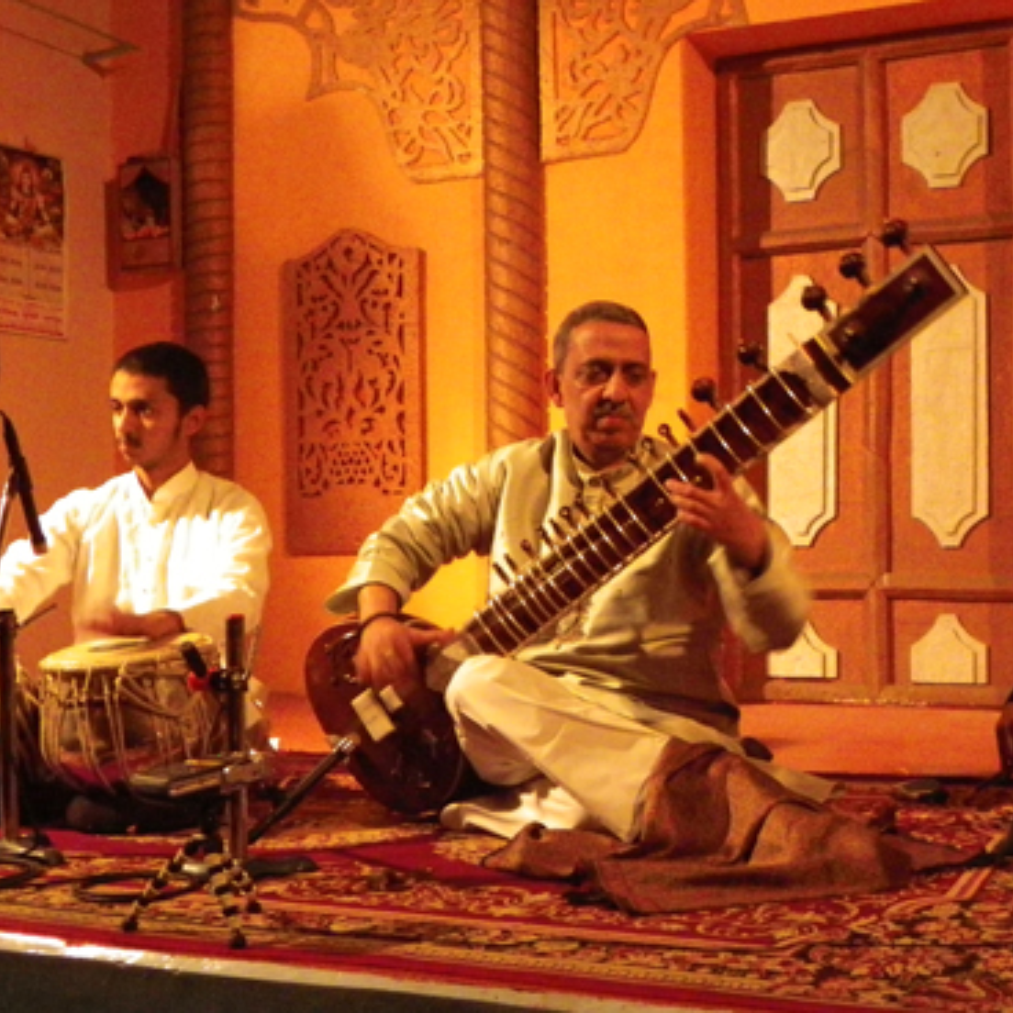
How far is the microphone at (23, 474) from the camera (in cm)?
264.6
